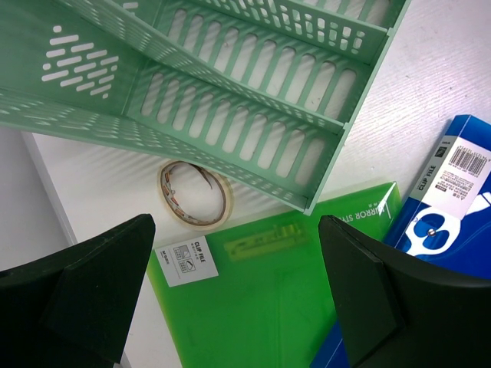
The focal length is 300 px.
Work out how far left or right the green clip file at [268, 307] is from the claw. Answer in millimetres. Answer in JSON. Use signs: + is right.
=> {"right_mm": 31}
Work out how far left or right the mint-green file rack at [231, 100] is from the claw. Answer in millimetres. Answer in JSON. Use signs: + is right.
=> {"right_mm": -13}
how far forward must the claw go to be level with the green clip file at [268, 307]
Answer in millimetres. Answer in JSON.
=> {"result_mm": 33}
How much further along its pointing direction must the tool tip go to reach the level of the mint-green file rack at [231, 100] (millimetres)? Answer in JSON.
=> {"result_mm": 222}
